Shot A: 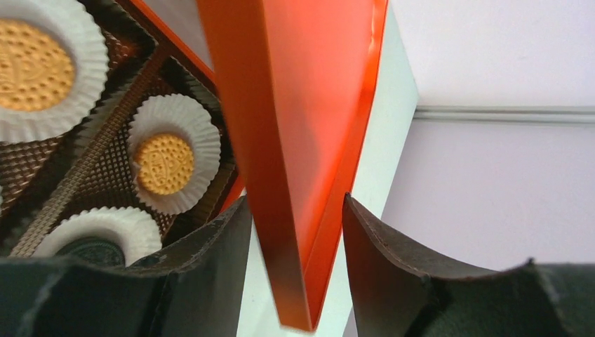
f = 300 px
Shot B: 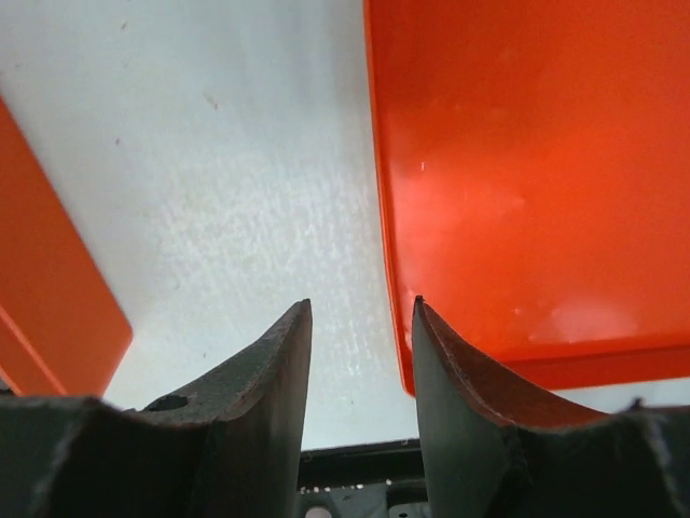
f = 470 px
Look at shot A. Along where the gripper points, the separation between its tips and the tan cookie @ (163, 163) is 0.07m.
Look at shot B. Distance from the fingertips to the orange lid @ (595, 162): 0.11m.
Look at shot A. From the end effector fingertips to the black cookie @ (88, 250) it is 0.16m.
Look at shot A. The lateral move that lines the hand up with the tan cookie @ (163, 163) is 0.11m left.
